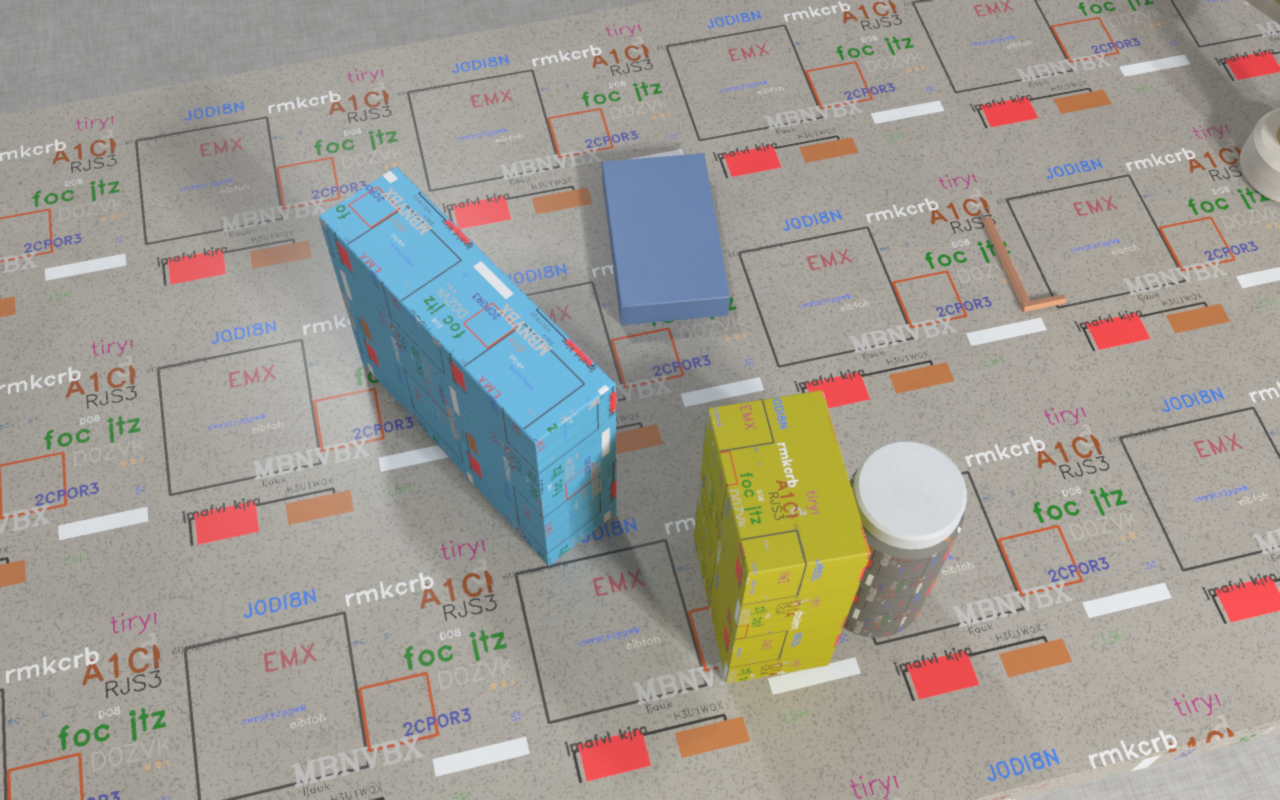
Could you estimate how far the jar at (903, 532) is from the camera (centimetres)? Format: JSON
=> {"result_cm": 75.1}
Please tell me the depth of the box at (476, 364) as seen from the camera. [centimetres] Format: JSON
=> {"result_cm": 77.7}
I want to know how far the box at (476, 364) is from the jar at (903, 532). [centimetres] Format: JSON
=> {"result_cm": 24.8}
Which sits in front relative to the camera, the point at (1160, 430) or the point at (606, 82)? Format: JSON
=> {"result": "point at (1160, 430)"}
